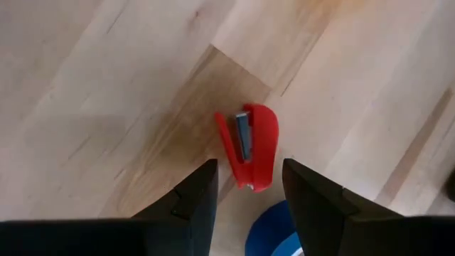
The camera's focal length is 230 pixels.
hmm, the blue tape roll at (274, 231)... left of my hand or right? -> right
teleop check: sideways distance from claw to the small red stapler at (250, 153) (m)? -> 0.002 metres to the left
